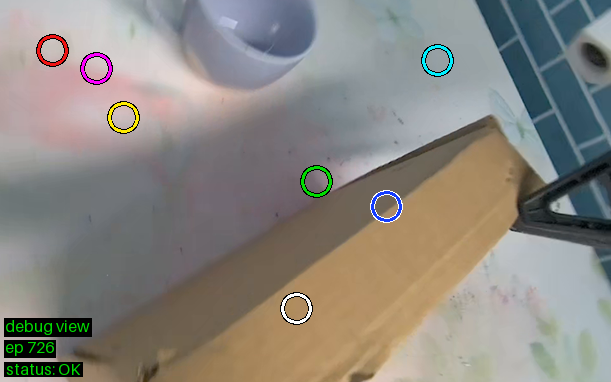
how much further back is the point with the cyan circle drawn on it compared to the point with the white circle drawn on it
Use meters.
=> 0.471 m
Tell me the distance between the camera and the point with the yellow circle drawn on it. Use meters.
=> 0.334 m
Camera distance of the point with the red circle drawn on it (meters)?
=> 0.316 m
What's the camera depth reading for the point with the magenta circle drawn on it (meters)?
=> 0.334 m
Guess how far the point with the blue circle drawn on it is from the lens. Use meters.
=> 0.236 m
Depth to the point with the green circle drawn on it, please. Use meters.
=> 0.439 m
